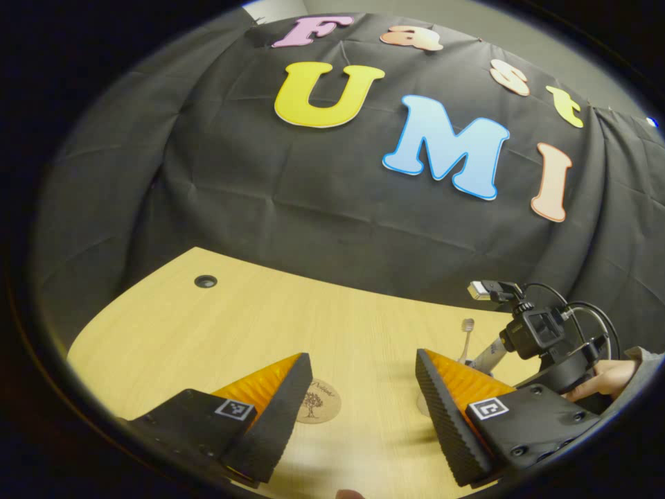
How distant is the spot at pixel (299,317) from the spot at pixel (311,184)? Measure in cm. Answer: approximately 46.0 centimetres
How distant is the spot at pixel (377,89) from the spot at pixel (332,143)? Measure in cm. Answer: approximately 28.7 centimetres
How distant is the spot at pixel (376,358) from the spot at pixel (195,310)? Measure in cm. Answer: approximately 41.9 centimetres
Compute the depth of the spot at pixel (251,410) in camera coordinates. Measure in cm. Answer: approximately 6.8 centimetres
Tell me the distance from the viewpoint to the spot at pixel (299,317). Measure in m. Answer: approximately 0.501 metres
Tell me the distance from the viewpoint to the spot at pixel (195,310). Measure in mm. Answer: approximately 422 millimetres
